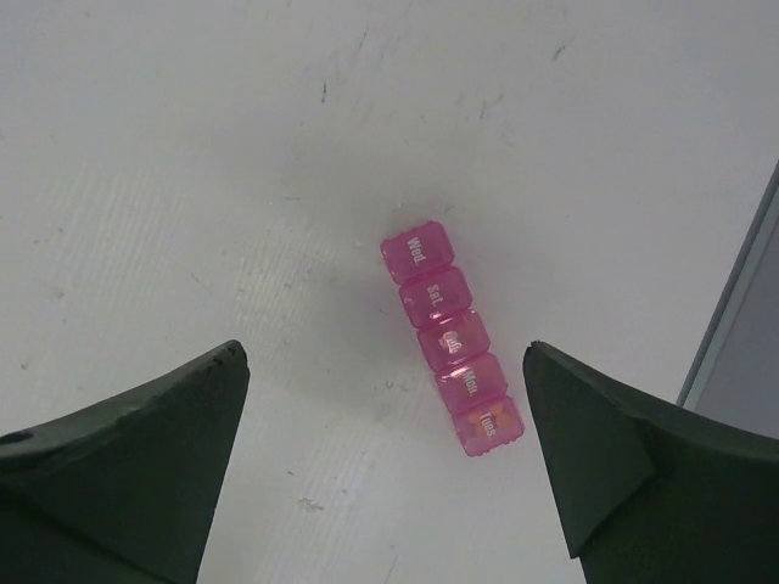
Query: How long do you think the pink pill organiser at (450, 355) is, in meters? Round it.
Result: 0.14 m
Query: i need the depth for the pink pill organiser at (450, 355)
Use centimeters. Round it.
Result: 28 cm
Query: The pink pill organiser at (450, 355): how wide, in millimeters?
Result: 40 mm
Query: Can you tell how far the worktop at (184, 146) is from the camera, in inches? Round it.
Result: 11 in
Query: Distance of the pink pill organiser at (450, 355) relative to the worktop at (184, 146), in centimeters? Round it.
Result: 21 cm
